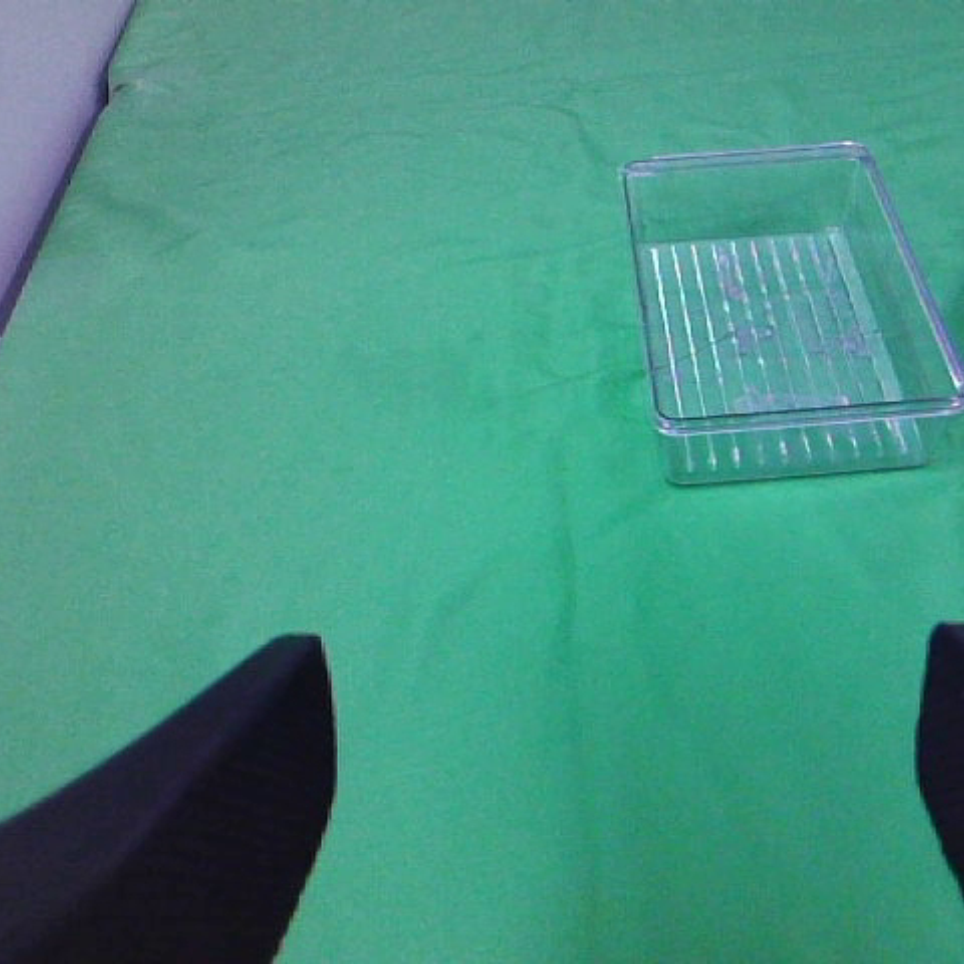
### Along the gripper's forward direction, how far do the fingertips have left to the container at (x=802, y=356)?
37.7 cm

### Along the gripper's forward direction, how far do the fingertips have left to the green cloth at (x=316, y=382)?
37.4 cm

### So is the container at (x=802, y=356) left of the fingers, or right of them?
right

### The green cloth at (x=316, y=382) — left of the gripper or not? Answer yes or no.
yes

